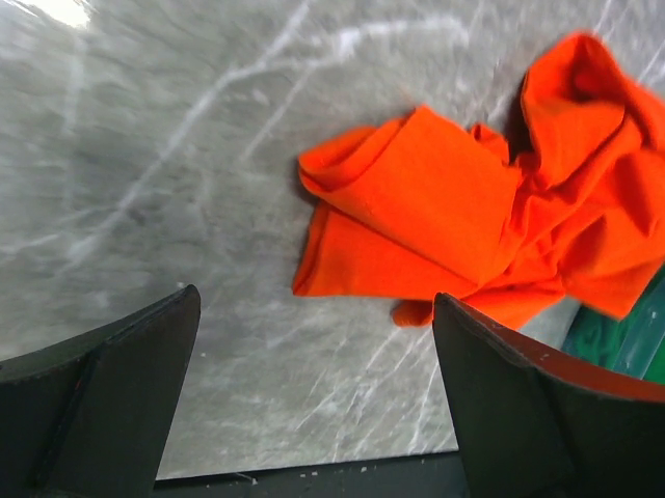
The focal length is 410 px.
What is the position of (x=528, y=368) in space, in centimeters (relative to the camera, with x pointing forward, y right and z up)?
(7.9, 3.9, -2.3)

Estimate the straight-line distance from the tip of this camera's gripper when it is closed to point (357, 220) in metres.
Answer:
0.077

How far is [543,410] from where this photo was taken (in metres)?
0.071

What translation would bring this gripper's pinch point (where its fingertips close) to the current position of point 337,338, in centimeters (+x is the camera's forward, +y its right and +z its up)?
(12.1, 1.0, -4.0)

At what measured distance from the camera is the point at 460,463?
0.425 meters

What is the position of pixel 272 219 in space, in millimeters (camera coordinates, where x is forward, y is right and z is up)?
(216, -31, 17)

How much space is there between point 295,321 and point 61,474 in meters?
0.173

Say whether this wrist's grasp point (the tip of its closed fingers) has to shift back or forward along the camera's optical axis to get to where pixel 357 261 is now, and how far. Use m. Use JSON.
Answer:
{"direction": "forward", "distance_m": 0.076}

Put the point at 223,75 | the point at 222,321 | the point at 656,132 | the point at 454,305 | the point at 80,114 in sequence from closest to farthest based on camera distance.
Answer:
the point at 454,305
the point at 80,114
the point at 223,75
the point at 222,321
the point at 656,132

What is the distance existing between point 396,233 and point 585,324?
0.372m

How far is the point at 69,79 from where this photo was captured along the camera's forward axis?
0.151 metres

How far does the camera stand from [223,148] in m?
0.191

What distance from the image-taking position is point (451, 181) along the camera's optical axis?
22.3cm

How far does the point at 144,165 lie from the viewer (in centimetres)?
17.4

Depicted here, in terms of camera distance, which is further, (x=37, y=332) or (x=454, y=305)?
(x=37, y=332)

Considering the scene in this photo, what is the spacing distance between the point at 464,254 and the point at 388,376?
0.130m

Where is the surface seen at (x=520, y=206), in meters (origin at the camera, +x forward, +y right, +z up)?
(0.256, 0.120, 0.028)

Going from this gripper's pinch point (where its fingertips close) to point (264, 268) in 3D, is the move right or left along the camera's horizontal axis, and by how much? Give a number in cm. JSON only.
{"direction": "left", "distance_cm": 3.0}

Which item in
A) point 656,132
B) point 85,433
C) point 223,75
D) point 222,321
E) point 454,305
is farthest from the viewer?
point 656,132

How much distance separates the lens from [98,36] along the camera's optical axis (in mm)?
151

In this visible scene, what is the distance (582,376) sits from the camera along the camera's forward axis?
0.074m

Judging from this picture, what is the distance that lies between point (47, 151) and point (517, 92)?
0.947ft

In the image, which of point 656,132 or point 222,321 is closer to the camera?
point 222,321

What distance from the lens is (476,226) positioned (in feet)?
0.765

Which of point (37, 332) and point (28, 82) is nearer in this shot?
point (28, 82)

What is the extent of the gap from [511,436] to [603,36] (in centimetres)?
37.0

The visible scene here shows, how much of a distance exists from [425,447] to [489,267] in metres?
0.219
